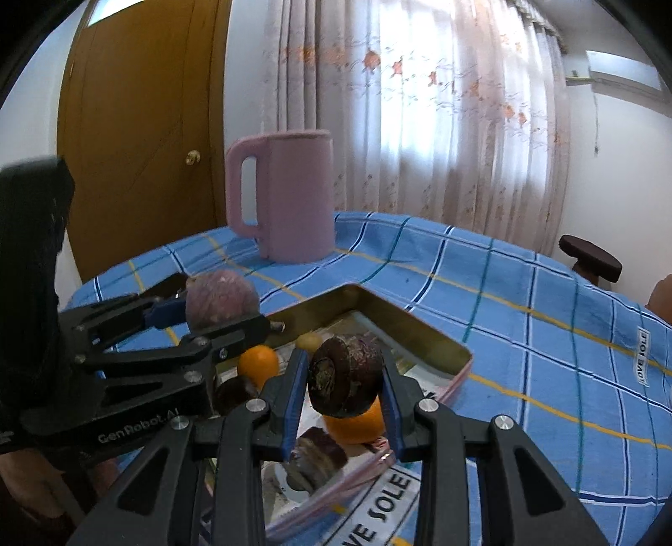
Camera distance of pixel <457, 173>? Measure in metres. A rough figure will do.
Somewhere near 1.18 m.
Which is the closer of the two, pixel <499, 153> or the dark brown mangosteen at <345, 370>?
The dark brown mangosteen at <345, 370> is closer.
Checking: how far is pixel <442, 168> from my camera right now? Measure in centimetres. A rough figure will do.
Looks like 114 cm.
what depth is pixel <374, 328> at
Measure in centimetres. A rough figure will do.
Roughly 26 cm from the viewpoint.
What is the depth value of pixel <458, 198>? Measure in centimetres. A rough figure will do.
I'd say 122 cm.
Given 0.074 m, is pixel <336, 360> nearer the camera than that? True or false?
False.
